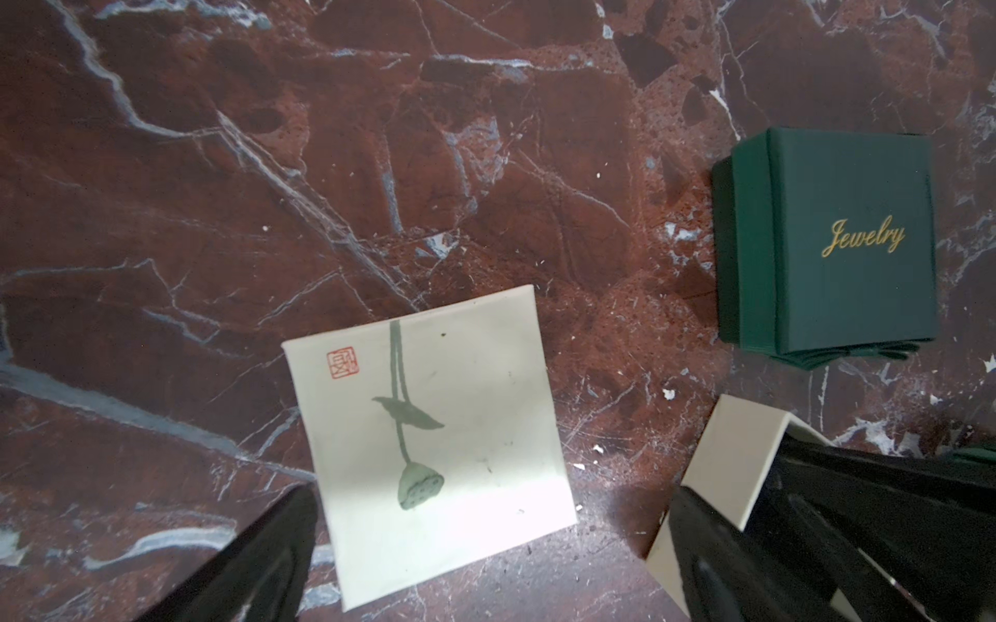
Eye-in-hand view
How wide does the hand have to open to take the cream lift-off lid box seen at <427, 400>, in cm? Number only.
8.4
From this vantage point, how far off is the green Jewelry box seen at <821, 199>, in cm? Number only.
14.0
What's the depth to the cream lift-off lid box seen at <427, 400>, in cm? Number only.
12.2
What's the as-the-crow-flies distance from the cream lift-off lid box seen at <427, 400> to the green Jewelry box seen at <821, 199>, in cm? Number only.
17.1
